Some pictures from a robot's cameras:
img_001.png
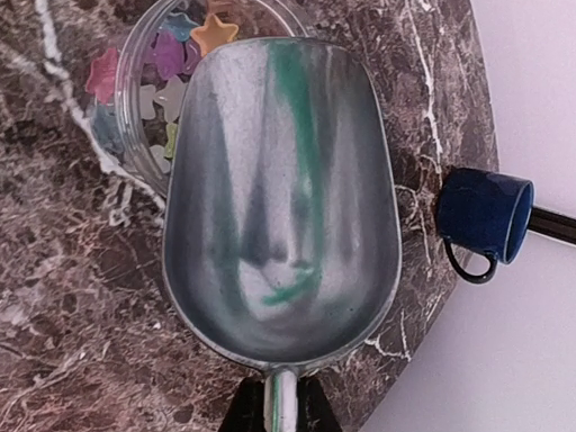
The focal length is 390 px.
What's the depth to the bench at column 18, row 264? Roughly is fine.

14 cm

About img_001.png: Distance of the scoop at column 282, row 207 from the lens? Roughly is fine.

9 cm

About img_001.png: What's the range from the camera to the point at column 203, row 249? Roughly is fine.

9 cm

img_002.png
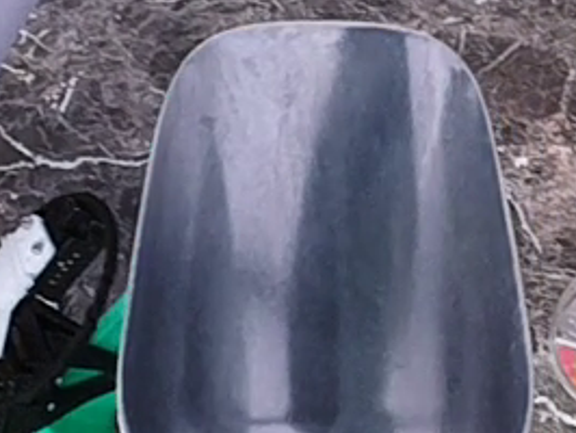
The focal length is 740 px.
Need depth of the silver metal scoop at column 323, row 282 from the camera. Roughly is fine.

12 cm

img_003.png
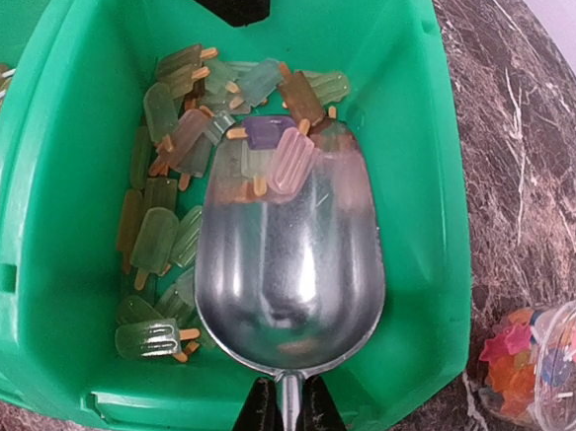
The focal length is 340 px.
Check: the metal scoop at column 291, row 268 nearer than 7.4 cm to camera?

no

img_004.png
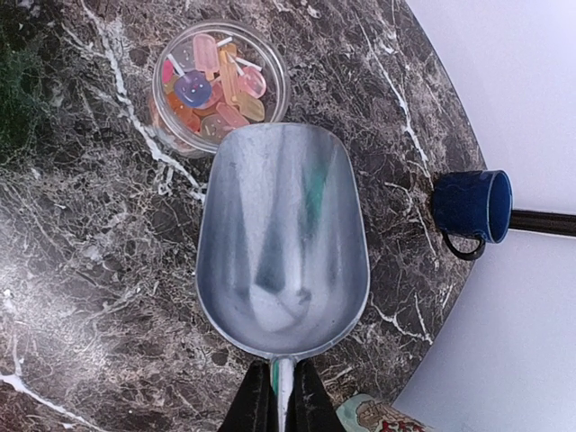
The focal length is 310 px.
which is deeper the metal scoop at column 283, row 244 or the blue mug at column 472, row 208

the blue mug

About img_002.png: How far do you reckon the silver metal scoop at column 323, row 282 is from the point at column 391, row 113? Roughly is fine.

3 cm

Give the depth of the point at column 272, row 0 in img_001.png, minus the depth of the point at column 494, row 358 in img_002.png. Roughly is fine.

9 cm

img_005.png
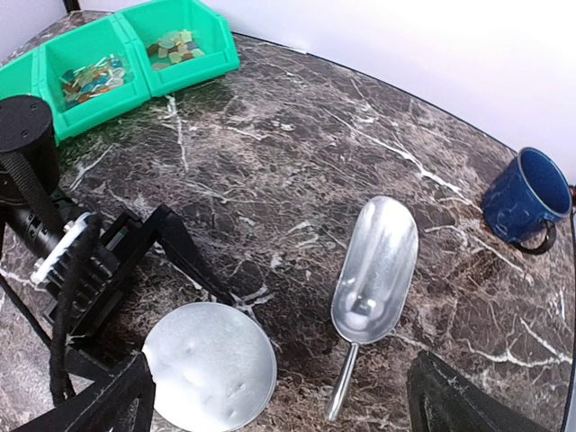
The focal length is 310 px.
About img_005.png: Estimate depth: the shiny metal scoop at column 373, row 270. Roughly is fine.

22 cm

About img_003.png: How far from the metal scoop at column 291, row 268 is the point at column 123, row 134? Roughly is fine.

9 cm

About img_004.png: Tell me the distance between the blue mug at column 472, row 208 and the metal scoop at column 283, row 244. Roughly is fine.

30 cm

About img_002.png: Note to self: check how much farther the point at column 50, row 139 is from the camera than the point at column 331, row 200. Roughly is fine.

54 cm

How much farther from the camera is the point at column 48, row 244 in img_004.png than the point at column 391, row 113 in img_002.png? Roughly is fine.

4 cm

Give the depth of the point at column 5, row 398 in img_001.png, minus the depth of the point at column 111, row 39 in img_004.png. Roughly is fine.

-3 cm

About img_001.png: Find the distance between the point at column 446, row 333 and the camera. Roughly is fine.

54 cm

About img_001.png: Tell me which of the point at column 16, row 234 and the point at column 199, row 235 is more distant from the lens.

the point at column 16, row 234

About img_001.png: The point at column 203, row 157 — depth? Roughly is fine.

9 cm

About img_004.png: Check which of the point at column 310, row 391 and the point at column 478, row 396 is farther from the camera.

the point at column 478, row 396

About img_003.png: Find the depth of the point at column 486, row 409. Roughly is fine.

17 cm

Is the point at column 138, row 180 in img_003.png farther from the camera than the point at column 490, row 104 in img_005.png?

no

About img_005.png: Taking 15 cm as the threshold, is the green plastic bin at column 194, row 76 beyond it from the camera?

yes

